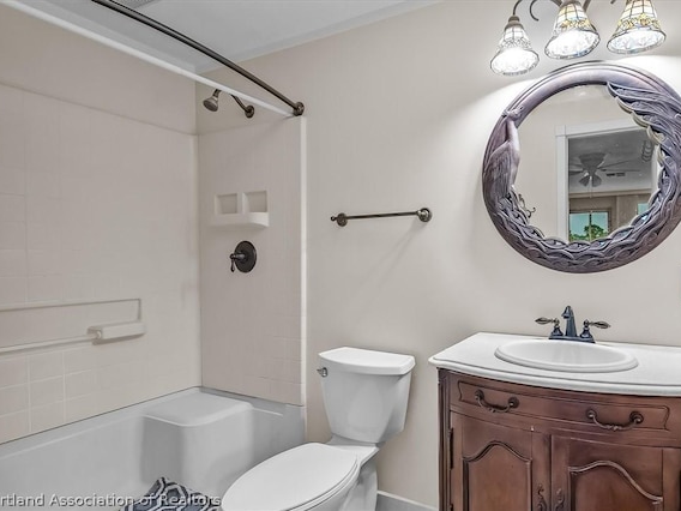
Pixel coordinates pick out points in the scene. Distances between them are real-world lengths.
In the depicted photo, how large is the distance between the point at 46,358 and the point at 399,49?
212 cm

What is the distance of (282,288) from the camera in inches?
97.5

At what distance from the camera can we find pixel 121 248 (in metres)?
2.42

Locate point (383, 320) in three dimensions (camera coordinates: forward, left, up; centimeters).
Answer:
(218, -20, -31)

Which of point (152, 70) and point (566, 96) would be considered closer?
point (566, 96)

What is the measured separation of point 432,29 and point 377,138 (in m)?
0.53

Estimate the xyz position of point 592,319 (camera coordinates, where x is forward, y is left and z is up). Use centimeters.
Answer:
(170, -94, -24)

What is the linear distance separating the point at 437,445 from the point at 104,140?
218 centimetres

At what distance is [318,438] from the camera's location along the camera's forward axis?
239cm

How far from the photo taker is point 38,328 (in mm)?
2073

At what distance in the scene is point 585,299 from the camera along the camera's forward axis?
171cm

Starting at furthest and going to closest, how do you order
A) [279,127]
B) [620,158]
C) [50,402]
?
[279,127], [50,402], [620,158]

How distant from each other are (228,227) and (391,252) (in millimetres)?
1039

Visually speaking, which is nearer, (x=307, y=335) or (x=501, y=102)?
(x=501, y=102)

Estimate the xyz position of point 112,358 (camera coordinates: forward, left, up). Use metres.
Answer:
(2.35, 1.15, -0.52)

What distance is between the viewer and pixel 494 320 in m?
1.89

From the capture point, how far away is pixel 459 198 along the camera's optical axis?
6.46 feet

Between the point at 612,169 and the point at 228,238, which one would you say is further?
the point at 228,238

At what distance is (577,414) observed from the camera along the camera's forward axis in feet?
4.15

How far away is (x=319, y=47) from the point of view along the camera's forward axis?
2370 mm

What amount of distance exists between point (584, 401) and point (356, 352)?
3.52ft

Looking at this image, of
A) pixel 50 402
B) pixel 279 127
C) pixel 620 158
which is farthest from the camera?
pixel 279 127

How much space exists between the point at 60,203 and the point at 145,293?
2.03 feet
